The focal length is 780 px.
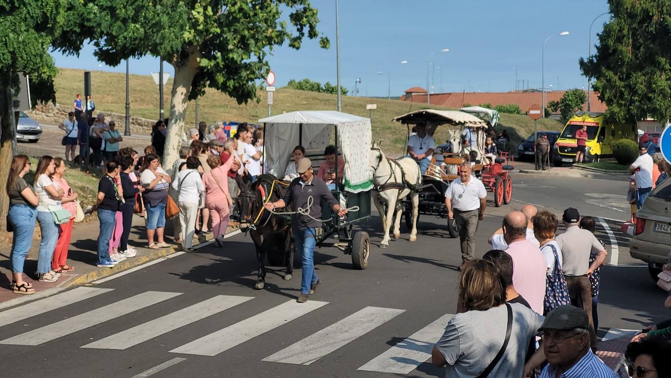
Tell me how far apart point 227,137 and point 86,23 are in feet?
31.2

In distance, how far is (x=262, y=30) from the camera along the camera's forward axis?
2158cm

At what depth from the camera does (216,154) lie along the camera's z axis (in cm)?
1666

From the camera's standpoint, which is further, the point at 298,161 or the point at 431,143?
the point at 431,143

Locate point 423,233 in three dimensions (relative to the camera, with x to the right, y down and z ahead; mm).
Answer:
(1965, 996, 17391)

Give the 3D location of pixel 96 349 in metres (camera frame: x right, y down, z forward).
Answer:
(-2.73, 1.83, 8.87)

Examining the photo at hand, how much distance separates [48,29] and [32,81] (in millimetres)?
3106

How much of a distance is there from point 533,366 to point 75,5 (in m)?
13.6

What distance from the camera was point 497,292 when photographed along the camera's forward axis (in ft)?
15.5

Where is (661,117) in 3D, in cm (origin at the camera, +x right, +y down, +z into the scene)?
(1812, -396, 4312)

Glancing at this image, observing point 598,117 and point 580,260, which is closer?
point 580,260

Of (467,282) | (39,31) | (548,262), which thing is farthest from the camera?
(39,31)

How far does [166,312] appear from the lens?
10.6 m

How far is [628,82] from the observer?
1688 inches

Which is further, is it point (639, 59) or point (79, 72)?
point (79, 72)

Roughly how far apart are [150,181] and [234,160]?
196 cm

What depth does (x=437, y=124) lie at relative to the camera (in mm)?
19859

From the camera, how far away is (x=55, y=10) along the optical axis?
13438mm

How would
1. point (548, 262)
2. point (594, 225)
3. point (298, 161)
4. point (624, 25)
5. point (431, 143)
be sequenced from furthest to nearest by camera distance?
point (624, 25) → point (431, 143) → point (298, 161) → point (594, 225) → point (548, 262)

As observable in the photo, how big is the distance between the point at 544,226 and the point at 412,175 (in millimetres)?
8926

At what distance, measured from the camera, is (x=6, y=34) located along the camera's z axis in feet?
41.4

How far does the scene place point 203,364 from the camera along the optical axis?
27.0ft

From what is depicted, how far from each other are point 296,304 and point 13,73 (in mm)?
6630
